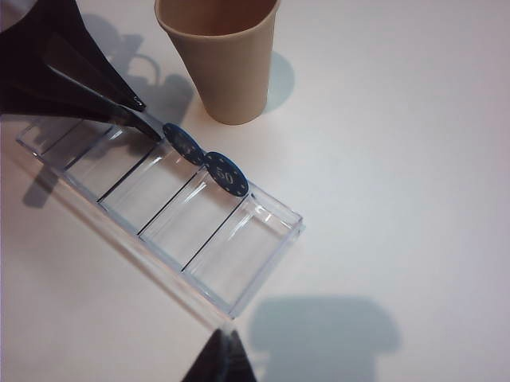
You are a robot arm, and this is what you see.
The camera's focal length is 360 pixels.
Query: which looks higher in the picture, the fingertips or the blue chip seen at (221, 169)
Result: The blue chip seen at (221, 169) is higher in the picture.
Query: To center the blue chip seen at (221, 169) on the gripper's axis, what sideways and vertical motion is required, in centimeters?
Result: You'd move 1.9 centimeters left and 3.2 centimeters down.
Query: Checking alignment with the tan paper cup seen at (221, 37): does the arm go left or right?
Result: Confirmed: left.
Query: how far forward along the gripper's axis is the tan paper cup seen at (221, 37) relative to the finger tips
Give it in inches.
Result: It's 6.1 inches.
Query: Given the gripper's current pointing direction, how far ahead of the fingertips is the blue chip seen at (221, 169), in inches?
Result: Around 5.9 inches forward.
